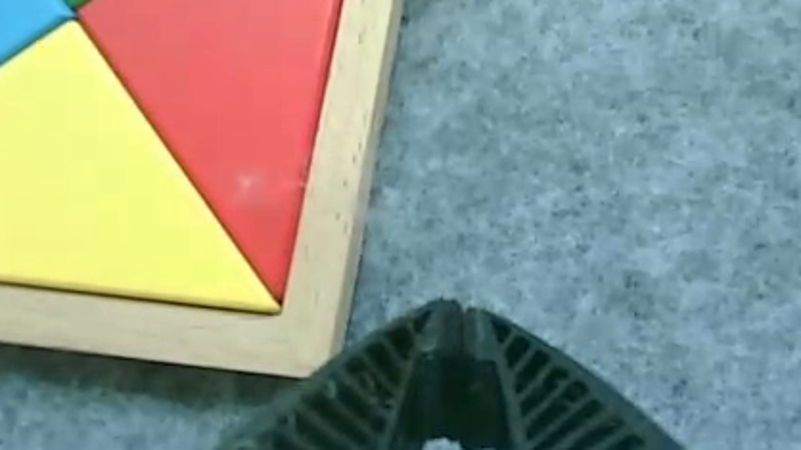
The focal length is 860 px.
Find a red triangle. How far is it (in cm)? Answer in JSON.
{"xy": [217, 29], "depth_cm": 15.6}
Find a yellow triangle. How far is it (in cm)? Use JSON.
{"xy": [39, 180], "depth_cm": 14.9}
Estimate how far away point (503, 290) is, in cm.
15.0
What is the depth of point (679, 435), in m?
0.143
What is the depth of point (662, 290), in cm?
14.9
